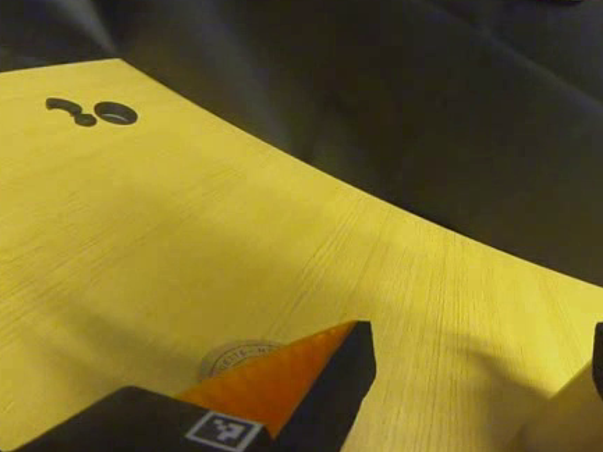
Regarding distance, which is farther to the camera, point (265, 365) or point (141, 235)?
point (141, 235)

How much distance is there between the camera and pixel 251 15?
0.461 meters

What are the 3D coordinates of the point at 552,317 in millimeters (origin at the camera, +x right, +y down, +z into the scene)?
(265, 129, 435)

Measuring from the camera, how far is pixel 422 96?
0.446m

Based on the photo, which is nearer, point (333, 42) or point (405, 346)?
point (405, 346)

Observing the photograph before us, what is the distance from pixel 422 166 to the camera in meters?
0.505

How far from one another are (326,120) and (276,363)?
0.425 meters

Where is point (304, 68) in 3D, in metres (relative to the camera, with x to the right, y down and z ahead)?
(-0.005, -0.197, 0.479)

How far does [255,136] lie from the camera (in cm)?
58.8

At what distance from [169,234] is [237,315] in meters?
0.104

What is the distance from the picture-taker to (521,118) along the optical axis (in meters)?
0.418

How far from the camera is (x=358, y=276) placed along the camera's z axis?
1.372ft

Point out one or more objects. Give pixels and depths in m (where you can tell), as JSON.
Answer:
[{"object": "pale cup", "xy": [574, 437], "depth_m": 0.212}, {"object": "coaster", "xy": [238, 356]}]

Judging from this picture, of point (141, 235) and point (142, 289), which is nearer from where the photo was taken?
point (142, 289)

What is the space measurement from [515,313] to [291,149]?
0.352 meters

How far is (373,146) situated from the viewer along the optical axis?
1.680 ft

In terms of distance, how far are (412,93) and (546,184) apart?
20.0 cm

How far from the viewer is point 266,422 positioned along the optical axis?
4.14 inches
